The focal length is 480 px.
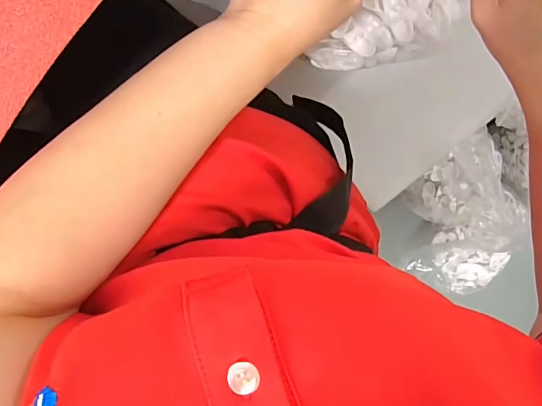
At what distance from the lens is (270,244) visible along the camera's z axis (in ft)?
0.863

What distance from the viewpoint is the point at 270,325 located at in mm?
167

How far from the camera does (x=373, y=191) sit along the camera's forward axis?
0.748 m

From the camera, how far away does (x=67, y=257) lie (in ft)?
0.703

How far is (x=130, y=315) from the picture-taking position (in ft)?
0.558

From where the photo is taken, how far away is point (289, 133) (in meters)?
0.368

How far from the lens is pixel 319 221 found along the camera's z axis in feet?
1.035

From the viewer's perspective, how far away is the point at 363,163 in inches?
28.45

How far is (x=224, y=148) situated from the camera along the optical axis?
1.016 feet
